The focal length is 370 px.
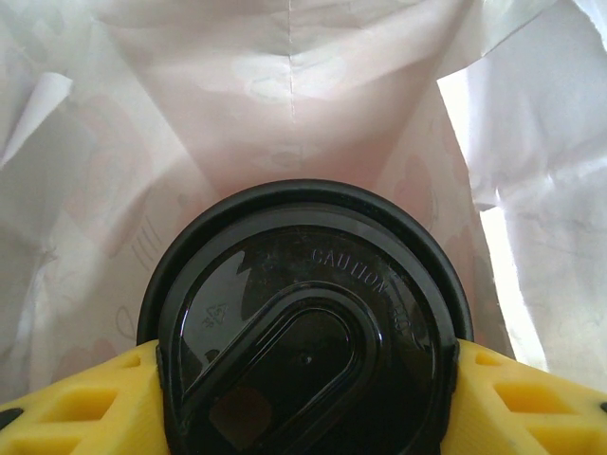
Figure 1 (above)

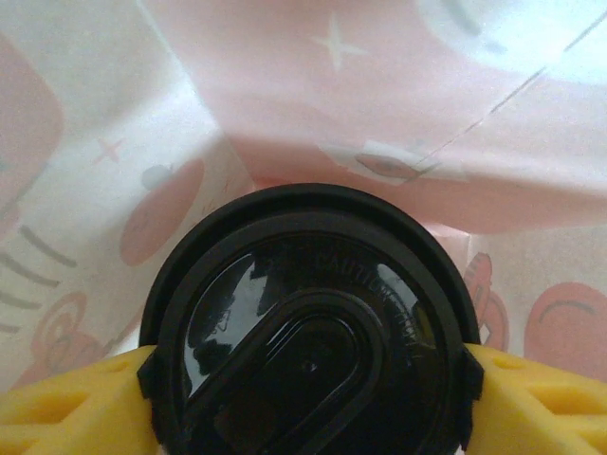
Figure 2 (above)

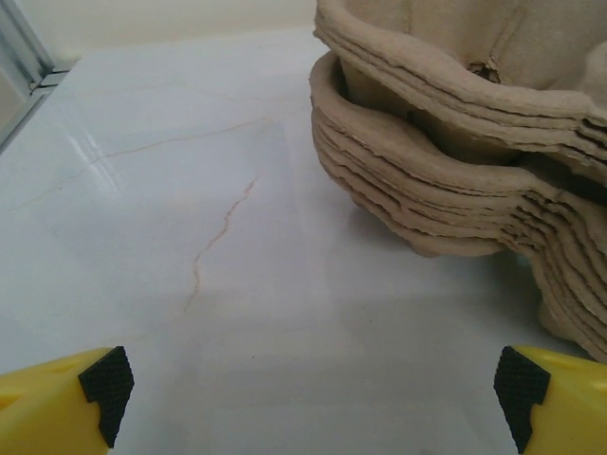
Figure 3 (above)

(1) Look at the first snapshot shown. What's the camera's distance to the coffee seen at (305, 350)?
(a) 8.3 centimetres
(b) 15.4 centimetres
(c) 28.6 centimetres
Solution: a
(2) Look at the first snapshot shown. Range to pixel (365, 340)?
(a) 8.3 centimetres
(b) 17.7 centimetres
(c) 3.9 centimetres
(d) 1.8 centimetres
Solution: a
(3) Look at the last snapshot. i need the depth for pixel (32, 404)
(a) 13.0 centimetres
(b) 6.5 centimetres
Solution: b
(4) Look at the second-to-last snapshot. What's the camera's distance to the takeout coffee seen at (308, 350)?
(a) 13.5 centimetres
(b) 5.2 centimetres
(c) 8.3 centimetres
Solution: c
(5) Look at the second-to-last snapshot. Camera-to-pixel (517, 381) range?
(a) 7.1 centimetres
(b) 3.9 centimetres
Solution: a
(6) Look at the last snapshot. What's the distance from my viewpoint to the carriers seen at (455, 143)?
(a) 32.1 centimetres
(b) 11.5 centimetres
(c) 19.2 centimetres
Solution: b
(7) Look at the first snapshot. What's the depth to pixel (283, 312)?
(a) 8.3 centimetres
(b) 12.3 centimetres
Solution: a
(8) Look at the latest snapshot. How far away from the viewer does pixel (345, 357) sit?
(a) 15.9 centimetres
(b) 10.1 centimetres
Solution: a
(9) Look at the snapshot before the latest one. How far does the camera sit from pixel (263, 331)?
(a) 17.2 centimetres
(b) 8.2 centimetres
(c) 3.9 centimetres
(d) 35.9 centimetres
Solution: b
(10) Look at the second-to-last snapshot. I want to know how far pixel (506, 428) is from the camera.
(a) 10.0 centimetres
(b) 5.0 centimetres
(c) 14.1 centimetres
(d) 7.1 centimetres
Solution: d
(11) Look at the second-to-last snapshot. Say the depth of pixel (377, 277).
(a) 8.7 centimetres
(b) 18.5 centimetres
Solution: a
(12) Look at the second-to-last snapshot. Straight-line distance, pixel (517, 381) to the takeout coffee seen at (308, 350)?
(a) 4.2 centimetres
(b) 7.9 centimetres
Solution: a
